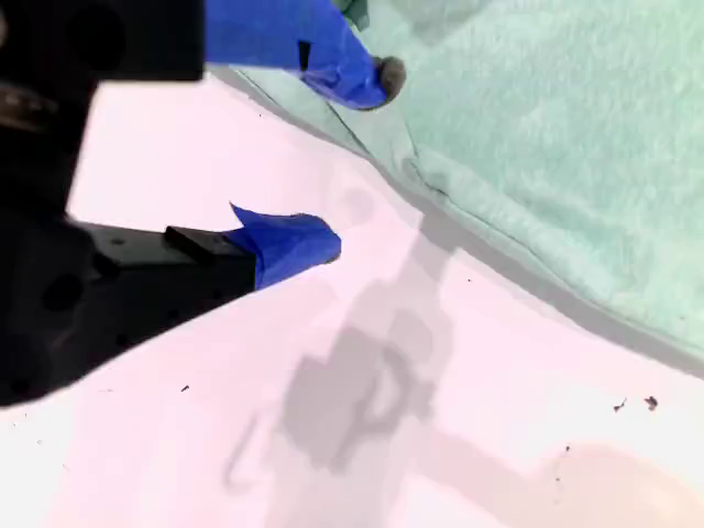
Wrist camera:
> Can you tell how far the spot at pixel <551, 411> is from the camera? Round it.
Maybe 5 inches.
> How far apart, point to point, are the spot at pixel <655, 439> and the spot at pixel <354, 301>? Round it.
Around 4 inches.
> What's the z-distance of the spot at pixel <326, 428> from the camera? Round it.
Maybe 6 inches.
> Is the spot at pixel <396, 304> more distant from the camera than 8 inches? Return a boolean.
False
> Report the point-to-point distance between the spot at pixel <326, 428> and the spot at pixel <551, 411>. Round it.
Straight line: 3 inches.
